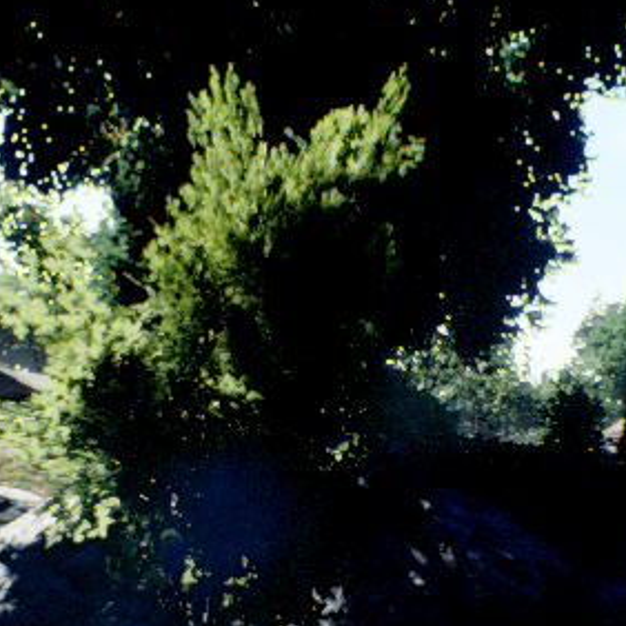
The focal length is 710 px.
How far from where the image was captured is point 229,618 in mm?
4195

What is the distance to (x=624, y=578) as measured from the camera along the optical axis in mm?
9430

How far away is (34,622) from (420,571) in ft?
15.3

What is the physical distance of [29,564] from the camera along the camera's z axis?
8.06m

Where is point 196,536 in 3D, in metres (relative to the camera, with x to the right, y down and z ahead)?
(-0.83, 1.60, 4.89)

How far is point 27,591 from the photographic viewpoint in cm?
791

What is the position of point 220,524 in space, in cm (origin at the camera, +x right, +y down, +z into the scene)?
(-61, 142, 455)

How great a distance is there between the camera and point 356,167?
5.13 metres

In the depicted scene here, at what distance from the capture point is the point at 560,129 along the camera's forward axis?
2750 cm

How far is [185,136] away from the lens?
21.6 m

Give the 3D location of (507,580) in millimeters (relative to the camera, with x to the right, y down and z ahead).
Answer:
(2449, 3358, 8375)

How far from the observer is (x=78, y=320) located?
4722 millimetres

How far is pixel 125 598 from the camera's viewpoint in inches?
298
